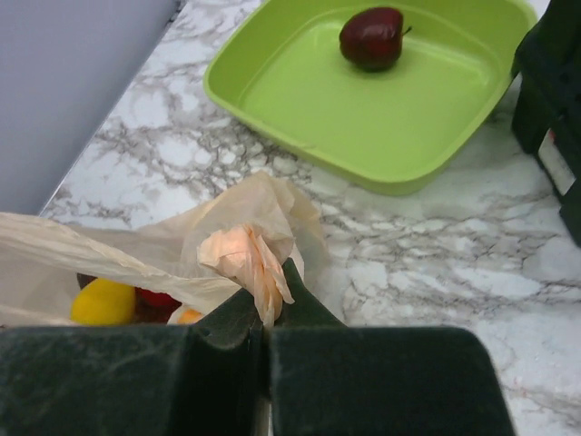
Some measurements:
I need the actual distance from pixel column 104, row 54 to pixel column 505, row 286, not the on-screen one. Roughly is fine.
Roughly 76 cm.
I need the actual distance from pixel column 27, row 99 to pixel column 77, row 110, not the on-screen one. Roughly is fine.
Roughly 8 cm.
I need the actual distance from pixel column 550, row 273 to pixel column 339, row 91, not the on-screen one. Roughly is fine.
Roughly 34 cm.
